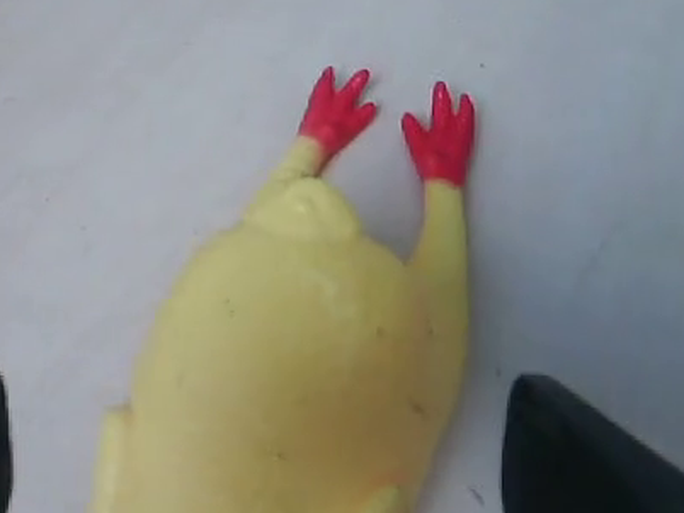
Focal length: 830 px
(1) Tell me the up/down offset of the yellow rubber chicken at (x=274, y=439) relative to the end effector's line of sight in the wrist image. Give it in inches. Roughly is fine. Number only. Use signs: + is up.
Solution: -2
